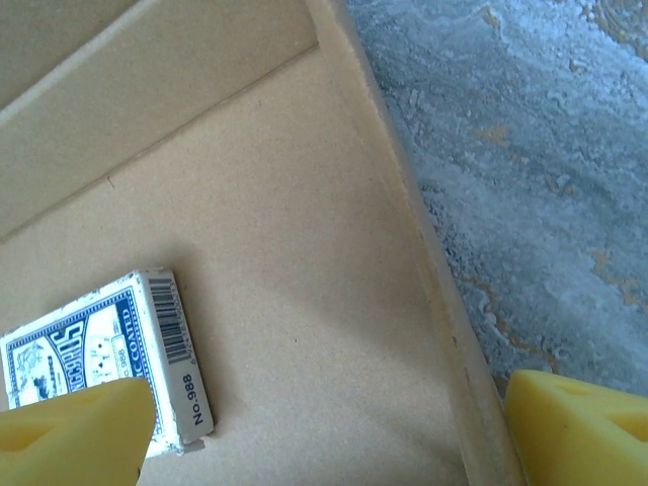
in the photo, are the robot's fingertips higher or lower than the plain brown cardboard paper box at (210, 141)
lower
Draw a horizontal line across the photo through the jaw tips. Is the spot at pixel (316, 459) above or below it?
below
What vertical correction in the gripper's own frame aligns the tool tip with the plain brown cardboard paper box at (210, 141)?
1.6 inches up
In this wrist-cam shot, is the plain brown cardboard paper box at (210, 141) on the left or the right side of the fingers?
left
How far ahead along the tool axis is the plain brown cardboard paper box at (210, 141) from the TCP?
3.8 inches
